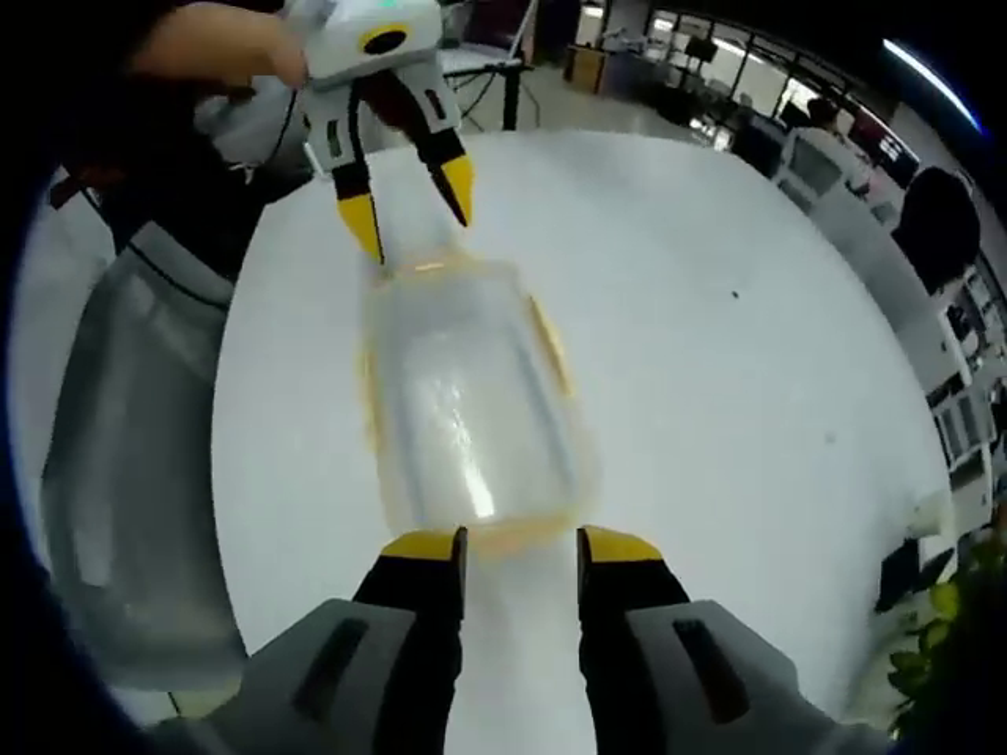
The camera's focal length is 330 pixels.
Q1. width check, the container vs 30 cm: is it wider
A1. No

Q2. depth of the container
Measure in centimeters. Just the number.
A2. 23.7

